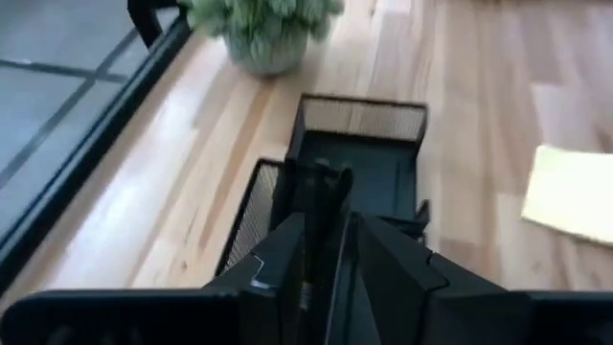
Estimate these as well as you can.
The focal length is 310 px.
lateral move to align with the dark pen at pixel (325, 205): 0.2 cm to the left
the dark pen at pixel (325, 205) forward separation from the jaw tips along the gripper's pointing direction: 4.8 cm
